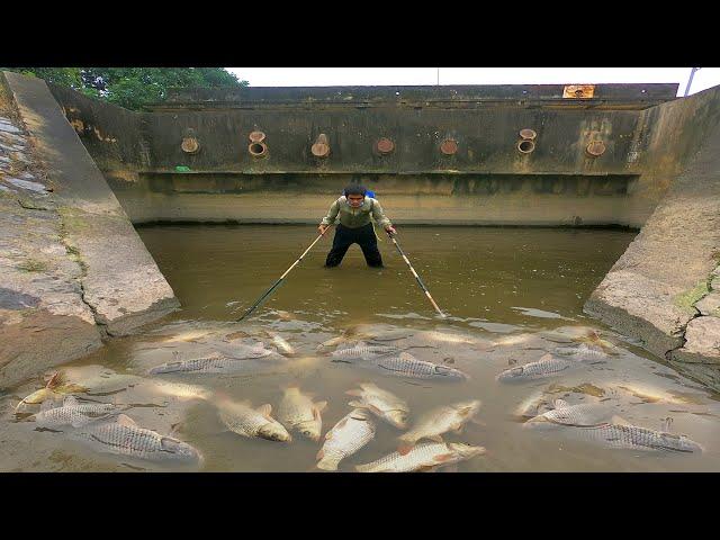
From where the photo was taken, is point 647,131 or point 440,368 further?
point 647,131

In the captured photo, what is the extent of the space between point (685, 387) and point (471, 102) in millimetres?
12053

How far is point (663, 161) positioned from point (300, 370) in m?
10.7

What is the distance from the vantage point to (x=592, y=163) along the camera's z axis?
431 inches

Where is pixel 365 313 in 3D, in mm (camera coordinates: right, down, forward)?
(65, 556, 5098)

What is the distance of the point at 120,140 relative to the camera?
35.3ft

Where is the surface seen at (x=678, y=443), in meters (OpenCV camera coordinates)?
(2.10, 1.15, 2.62)

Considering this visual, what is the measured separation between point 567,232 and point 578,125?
290cm

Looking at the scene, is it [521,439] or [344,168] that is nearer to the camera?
[521,439]

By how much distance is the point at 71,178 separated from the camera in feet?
20.0

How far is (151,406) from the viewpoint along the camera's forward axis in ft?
10.2

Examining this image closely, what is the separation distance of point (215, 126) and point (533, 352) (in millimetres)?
10576

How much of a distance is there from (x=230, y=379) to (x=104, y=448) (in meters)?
1.09

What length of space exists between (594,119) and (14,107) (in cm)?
1296

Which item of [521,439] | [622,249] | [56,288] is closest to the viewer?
[521,439]

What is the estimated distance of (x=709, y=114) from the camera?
834 centimetres

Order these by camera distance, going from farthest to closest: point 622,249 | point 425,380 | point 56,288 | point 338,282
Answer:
1. point 622,249
2. point 338,282
3. point 56,288
4. point 425,380

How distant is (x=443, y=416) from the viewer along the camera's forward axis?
2.97 meters

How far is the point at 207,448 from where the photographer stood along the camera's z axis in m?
2.65

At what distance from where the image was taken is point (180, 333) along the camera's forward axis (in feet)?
14.4

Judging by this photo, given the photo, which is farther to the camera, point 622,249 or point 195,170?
point 195,170

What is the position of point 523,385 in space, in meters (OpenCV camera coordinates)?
(1.41, 0.99, 3.42)

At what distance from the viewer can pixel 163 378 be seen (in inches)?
137
